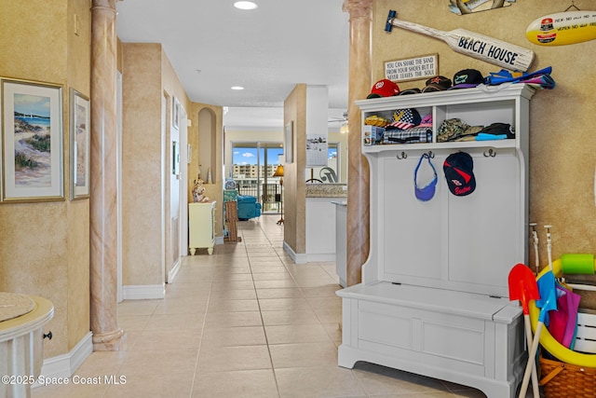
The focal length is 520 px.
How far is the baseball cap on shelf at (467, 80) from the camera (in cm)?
304.1
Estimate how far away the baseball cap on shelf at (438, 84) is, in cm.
314.5
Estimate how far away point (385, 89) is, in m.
3.36
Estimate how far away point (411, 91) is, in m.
3.25
